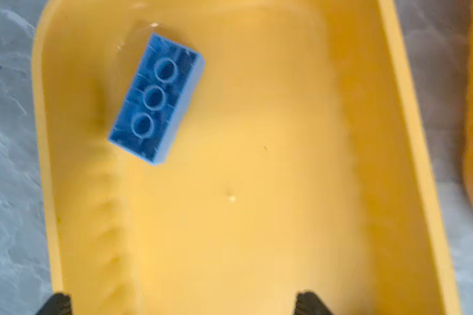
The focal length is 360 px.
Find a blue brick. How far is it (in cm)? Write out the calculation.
Position in the image: (156, 100)
Opposite edges: (134, 155), (180, 44)
Size in pixels = √((180 - 134)² + (155 - 44)²) = 120 px
Physical size ≈ 6.4 cm
Depth = focal length · physical size / size in pixels = 360 · 6.4 / 120 = 19.2 cm
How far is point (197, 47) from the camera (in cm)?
22.1
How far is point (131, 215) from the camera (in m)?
0.219
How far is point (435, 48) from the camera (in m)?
0.197
